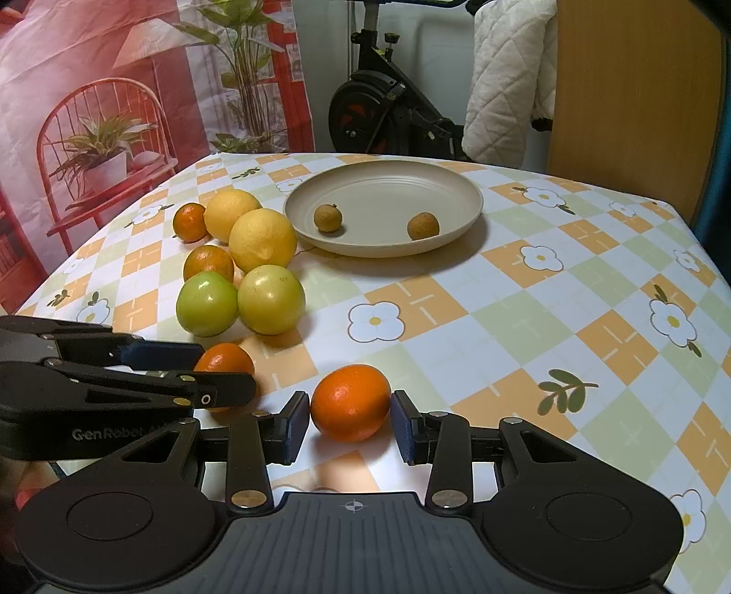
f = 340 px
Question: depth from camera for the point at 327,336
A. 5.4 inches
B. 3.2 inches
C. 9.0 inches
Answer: C

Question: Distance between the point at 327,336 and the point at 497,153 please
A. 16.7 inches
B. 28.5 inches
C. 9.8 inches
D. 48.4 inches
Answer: B

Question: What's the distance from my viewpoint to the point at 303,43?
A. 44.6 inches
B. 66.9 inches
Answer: A

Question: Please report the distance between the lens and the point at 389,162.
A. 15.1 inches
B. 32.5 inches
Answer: A

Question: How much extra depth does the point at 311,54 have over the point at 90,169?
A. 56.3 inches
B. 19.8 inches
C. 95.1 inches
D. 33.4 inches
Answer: B

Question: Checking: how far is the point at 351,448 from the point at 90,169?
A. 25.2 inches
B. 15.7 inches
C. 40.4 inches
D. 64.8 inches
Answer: C

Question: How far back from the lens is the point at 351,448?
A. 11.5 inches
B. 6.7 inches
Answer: B

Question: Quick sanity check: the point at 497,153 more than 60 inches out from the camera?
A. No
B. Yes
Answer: A

